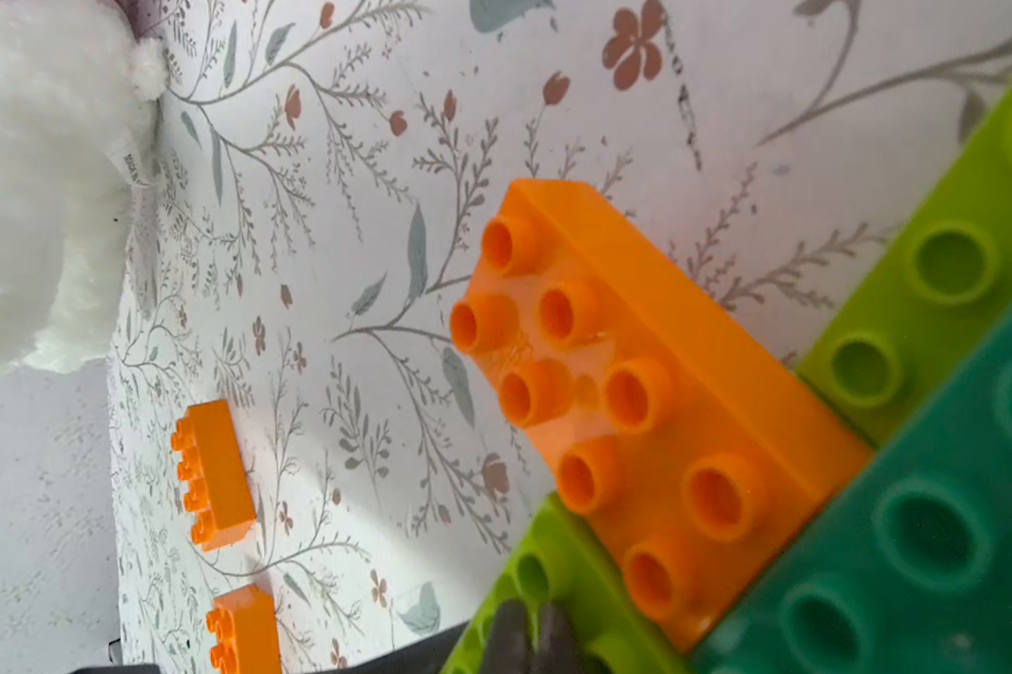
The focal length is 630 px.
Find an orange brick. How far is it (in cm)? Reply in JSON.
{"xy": [695, 452], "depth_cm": 8.0}
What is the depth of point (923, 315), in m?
0.07
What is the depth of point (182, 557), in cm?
43.7
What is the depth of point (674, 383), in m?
0.08
